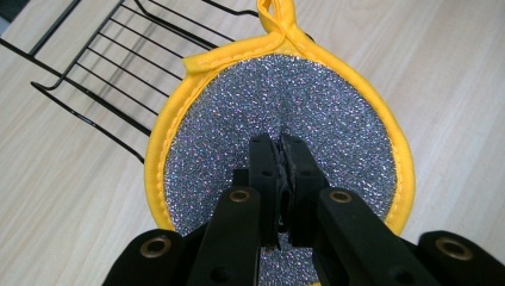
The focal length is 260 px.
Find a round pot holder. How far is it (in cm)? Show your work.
Location: (268, 86)
Edge pixels: (158, 117), (392, 116)
Span in the image = sqrt((392 - 158)**2 + (117 - 116)**2) = 234 px
Real span ~ 11.1 cm
Depth = focal length * real span / span in the image = 260 * 11.1 / 234 = 12.3 cm
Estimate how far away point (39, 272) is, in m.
0.23
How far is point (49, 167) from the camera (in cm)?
25.4
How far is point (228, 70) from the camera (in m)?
0.11
